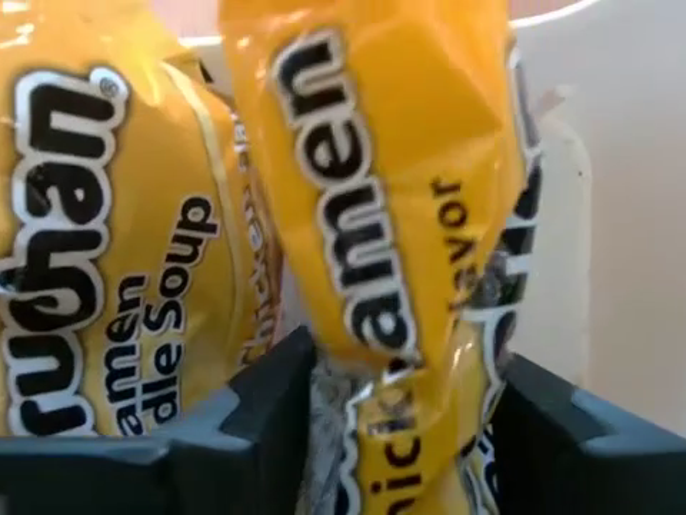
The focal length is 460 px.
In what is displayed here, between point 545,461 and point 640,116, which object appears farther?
point 640,116

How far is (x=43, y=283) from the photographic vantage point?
0.07 meters

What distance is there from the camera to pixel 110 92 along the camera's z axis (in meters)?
0.07

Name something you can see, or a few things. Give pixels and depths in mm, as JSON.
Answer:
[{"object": "yellow Maruchan packet", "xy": [363, 186], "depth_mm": 56}, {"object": "wrapper", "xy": [393, 408], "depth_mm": 59}]

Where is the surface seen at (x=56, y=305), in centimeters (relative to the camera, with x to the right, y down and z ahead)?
(-4.5, 0.7, 7.1)

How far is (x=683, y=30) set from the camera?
151 mm

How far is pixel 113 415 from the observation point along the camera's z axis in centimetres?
8.0

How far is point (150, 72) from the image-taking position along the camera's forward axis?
7.9cm

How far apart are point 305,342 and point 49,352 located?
0.04 metres

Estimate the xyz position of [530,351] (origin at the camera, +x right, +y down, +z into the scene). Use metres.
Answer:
(0.063, 0.032, 0.155)

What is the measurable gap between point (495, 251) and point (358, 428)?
0.03 metres

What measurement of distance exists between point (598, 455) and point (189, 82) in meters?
0.09

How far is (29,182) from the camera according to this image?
6.6cm

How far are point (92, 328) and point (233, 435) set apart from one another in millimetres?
35

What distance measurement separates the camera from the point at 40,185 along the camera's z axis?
0.07 m

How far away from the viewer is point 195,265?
9.0 centimetres

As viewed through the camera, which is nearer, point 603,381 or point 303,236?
point 303,236
